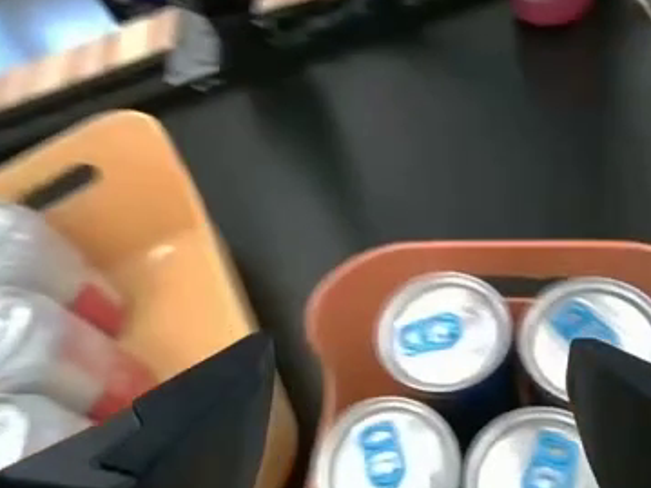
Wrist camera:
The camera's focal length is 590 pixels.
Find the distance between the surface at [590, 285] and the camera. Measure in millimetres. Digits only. 216
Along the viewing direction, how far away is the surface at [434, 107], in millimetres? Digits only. 498
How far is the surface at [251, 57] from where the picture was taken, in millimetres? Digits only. 607
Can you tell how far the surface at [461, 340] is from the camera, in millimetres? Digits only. 221
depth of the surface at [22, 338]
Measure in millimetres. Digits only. 321
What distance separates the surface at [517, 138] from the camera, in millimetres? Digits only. 448
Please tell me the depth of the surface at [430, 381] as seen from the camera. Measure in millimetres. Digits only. 214
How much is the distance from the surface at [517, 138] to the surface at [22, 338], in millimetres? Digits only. 359
